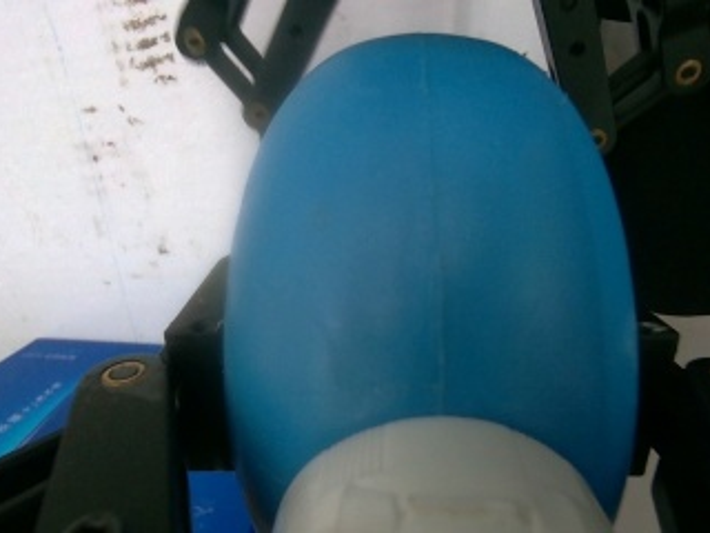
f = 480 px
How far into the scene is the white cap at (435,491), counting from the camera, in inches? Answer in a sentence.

In this image, the depth of the white cap at (435,491) is roughly 2.0 in.

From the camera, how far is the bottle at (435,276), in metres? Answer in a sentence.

The bottle at (435,276) lies at roughly 0.064 m from the camera.

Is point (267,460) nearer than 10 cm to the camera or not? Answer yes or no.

Yes

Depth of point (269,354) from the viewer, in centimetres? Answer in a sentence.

Along the camera's viewing axis, point (269,354) is 6.8 cm out.

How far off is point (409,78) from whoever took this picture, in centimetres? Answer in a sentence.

The estimated depth of point (409,78) from the camera is 7.1 cm.

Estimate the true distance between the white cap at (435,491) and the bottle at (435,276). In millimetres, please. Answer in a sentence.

The direct distance between the white cap at (435,491) and the bottle at (435,276) works out to 26 mm.

